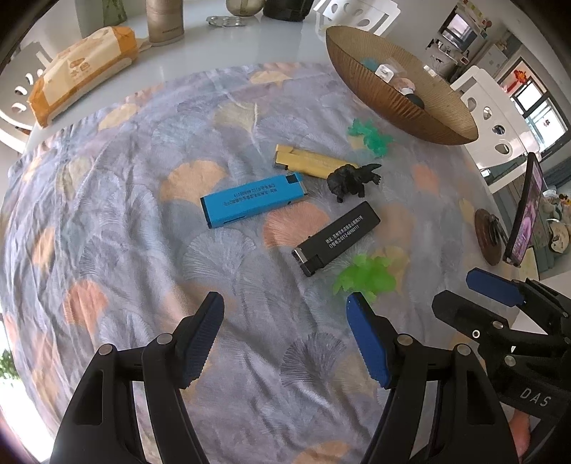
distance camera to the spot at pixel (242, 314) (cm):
14.2
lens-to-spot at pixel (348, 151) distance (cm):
20.7
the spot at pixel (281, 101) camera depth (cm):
21.2
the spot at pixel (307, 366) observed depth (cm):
13.9
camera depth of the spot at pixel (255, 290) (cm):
14.9
